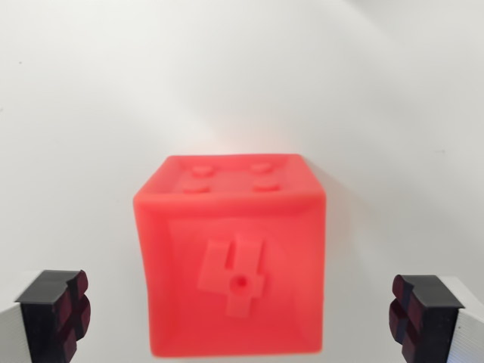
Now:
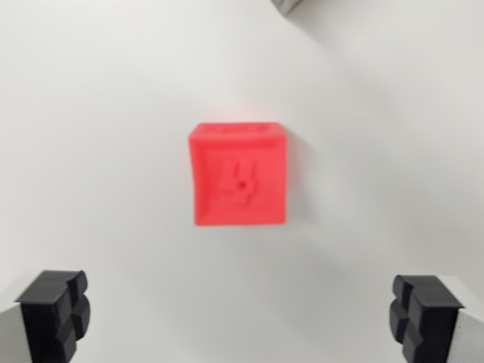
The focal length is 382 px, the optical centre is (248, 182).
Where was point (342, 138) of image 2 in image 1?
[408, 179]
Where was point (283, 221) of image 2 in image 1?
[318, 349]
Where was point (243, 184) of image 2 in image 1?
[242, 282]
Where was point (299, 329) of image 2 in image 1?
out of view
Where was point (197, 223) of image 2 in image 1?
[155, 354]
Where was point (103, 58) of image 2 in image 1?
[4, 49]
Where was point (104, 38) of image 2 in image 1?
[4, 14]
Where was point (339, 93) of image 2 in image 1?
[407, 105]
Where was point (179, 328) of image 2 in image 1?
out of view
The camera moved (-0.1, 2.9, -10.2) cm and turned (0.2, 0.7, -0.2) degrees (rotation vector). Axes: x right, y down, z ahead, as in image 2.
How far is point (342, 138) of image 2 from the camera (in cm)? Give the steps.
In image 1: (408, 179)
Lens distortion: small
Corrected for the turn = (408, 179) rotated by (-0.2, -0.7, 0.2) degrees = (403, 181)
Parallax in x = 403 - 342 = 61 px
Pixels from centre = 403 - 248 = 155 px
Depth = (focal length * move right - pixels from centre * move ahead) / parallax = (382 * (-0.1) - 155 * (-10.2)) / 61 = (-38.2 - (-1581)) / 61 = 1542.8 / 61 = 25.3 cm
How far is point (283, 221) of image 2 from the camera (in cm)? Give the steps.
In image 1: (318, 349)
Lens distortion: small
Corrected for the turn = (318, 349) rotated by (-0.2, -0.7, 0.2) degrees = (313, 350)
Parallax in y = 350 - 221 = 129 px
Pixels from centre = 350 - 182 = 168 px
Depth = (focal length * move down - pixels from centre * move ahead) / parallax = (382 * 2.9 - 168 * (-10.2)) / 129 = (1107.8 - (-1713.6)) / 129 = 2821.4 / 129 = 21.9 cm
